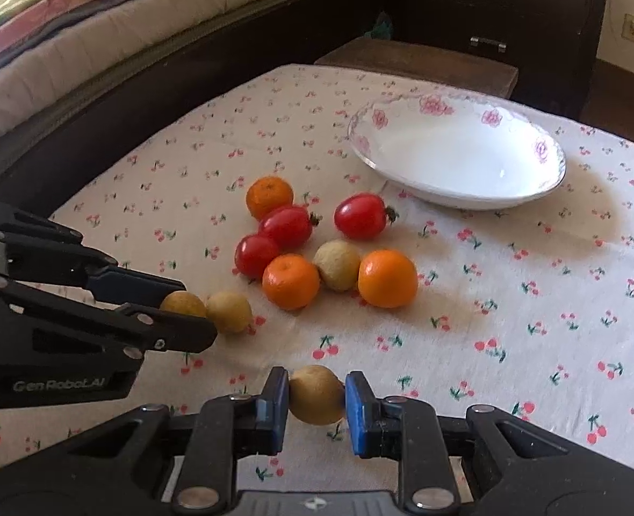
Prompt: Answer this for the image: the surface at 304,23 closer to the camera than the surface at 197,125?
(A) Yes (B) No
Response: B

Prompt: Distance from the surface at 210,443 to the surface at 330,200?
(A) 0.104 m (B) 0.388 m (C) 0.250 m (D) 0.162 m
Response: C

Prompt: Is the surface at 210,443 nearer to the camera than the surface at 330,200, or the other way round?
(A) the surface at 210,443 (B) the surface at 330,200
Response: A

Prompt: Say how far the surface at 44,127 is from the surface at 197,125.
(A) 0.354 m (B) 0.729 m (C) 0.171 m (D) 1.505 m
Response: C

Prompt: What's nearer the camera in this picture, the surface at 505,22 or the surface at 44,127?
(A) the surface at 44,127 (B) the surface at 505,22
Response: A

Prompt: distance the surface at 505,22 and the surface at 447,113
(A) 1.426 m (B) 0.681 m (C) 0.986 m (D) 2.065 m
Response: B

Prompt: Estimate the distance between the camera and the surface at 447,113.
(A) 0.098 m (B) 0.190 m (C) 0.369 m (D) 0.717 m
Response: C

